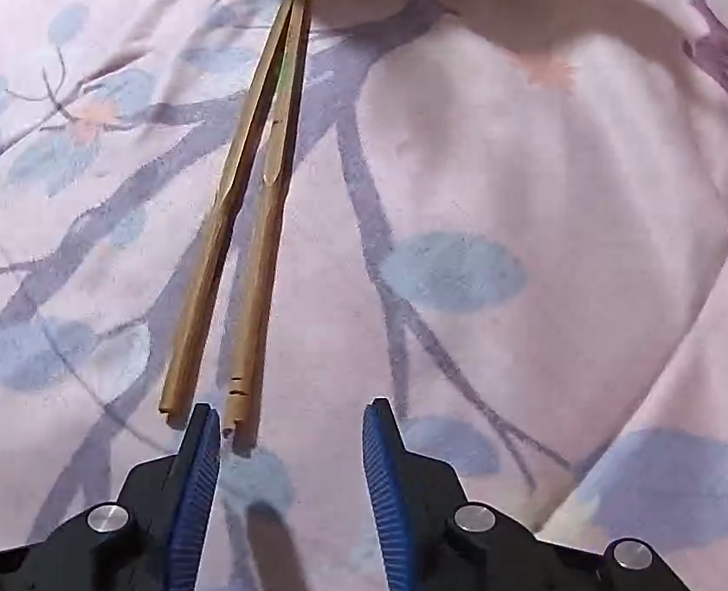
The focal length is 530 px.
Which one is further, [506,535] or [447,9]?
[447,9]

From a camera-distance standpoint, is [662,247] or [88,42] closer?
[662,247]

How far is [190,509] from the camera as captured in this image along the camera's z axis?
0.279 feet

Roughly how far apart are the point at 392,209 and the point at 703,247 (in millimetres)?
112

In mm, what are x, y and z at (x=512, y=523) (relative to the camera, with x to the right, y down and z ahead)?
(24, 36, 77)

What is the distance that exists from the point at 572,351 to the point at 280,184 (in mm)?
110

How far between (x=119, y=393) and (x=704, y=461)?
0.18m

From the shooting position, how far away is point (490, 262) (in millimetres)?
162

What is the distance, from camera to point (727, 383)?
0.450 feet

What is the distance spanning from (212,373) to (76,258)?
7.1cm

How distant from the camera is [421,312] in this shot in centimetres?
15.5

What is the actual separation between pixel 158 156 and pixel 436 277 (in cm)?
11.5

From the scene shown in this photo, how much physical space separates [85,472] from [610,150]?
209mm

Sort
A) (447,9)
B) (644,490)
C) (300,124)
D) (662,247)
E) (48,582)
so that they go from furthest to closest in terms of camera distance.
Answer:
(447,9) > (300,124) > (662,247) > (644,490) > (48,582)

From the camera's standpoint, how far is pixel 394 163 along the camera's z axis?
0.594 feet

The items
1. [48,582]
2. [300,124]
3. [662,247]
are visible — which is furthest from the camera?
[300,124]

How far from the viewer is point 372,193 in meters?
0.18

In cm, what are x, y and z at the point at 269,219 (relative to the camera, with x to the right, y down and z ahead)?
(-3.1, -2.5, 17.3)

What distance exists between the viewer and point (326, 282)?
0.16 meters

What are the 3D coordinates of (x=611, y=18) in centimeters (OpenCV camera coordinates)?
(12.9, -13.5, 22.1)

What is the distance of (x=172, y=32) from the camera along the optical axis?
0.23 metres

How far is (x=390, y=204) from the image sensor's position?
174 millimetres

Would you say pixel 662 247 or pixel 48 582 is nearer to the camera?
pixel 48 582
